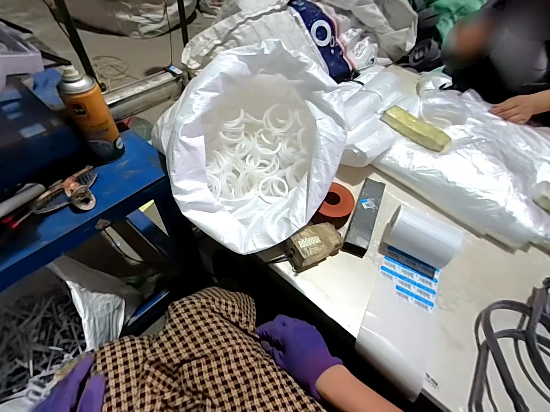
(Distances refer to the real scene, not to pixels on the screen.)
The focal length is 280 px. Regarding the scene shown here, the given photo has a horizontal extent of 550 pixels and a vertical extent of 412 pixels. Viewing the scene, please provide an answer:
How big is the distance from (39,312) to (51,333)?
0.06m

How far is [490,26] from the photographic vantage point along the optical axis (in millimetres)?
933

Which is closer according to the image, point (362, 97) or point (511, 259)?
point (511, 259)

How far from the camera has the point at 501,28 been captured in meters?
0.91

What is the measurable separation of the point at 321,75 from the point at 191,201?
35.3cm

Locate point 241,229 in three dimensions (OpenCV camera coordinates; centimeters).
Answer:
(-6.4, 4.5, 54.8)

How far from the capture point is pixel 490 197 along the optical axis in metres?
0.61

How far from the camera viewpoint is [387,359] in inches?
18.26

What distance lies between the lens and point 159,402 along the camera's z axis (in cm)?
39.3

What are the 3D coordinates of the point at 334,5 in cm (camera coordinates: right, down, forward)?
(18.8, -63.8, 90.1)

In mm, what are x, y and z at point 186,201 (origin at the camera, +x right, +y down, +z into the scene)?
(-157, -8, 506)

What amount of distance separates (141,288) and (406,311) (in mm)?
943

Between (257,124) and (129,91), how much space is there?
29.5 cm

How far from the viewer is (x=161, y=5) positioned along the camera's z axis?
2.30 metres

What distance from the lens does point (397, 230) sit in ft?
1.81

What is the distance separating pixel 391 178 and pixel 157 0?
251.9cm

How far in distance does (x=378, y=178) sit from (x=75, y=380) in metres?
0.70

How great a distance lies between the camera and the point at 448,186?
63.8 centimetres

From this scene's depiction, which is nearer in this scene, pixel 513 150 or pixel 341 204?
pixel 341 204

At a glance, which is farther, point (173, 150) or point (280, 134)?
point (280, 134)

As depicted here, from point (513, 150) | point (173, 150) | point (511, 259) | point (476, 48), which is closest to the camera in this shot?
point (173, 150)

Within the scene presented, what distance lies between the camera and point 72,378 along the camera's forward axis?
0.40 metres

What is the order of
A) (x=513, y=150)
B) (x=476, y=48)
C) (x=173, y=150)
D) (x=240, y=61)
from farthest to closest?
1. (x=476, y=48)
2. (x=513, y=150)
3. (x=240, y=61)
4. (x=173, y=150)
